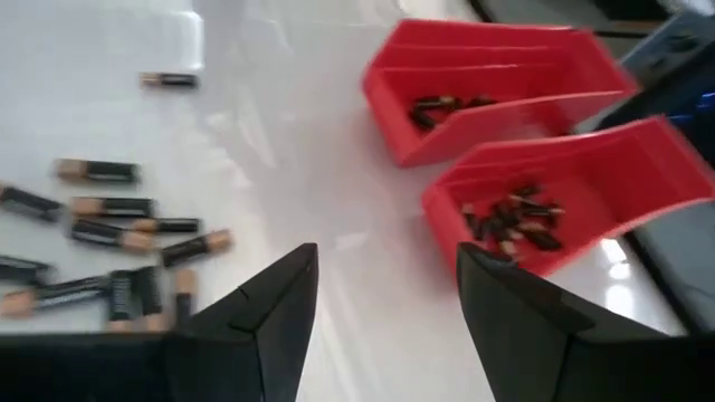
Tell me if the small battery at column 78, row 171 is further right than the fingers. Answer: no
